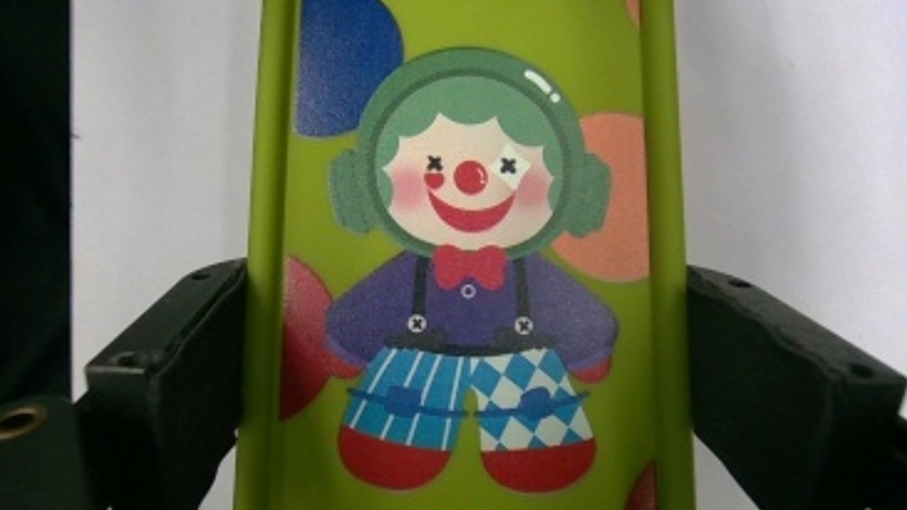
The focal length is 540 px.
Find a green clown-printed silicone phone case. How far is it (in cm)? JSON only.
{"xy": [467, 392], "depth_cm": 7.7}
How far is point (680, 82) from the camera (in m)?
0.190
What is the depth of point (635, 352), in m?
0.078
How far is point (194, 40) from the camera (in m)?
0.194
